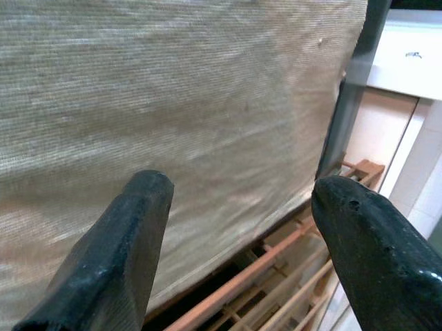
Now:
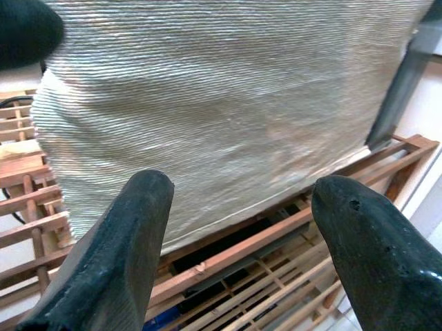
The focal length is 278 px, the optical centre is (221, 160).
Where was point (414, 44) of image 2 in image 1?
[347, 81]
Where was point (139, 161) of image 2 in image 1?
[47, 255]
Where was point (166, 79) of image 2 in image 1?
[69, 165]
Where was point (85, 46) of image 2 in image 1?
out of view
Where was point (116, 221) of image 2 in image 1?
on the gripper
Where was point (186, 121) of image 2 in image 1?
[103, 201]
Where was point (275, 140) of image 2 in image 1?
[217, 197]
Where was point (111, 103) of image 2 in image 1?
out of view
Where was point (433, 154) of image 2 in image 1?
[380, 177]
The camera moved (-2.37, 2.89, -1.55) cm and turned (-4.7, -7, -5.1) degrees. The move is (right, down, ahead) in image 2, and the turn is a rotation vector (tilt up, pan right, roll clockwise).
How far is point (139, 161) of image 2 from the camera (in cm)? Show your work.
Same point in image 1: (47, 255)
Lens distortion: small
Corrected for the turn = (47, 255) rotated by (4.7, 7, 5.1) degrees = (88, 212)
Disparity in x = 88 - 139 = -51 px
Pixels from centre = 88 - 221 = -133 px
Depth = (focal length · move right - pixels from centre · move ahead) / disparity = (278 · (-2.37) - (-133) · (-1.55)) / (-51) = (-658.86 - 206.15) / (-51) = -865.01 / (-51) = 17.0 cm
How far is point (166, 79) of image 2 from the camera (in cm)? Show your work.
Same point in image 1: (69, 165)
Lens distortion: small
Corrected for the turn = (69, 165) rotated by (4.7, 7, 5.1) degrees = (111, 131)
Disparity in x = 111 - 166 = -55 px
Pixels from centre = 111 - 221 = -110 px
Depth = (focal length · move right - pixels from centre · move ahead) / disparity = (278 · (-2.37) - (-110) · (-1.55)) / (-55) = (-658.86 - 170.5) / (-55) = -829.36 / (-55) = 15.1 cm
